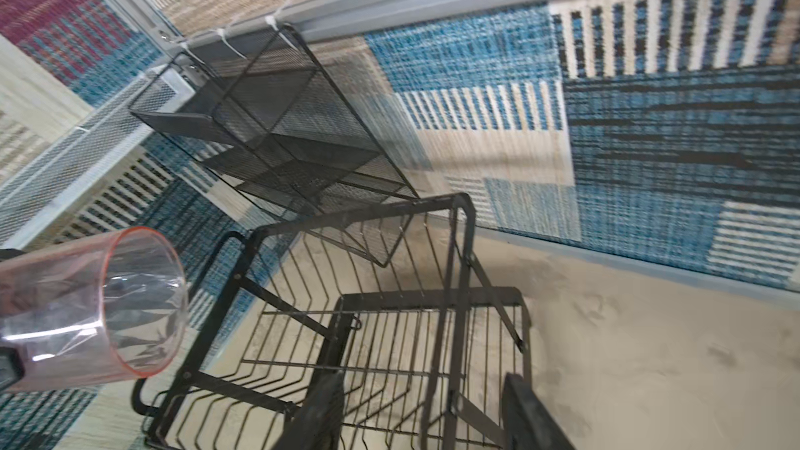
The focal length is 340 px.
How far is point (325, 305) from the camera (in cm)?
60.5
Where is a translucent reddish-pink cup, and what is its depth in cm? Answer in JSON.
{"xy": [85, 303], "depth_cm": 16.4}
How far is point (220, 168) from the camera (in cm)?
53.0
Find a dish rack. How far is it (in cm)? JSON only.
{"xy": [419, 334], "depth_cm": 49.8}
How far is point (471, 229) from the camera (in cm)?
26.9
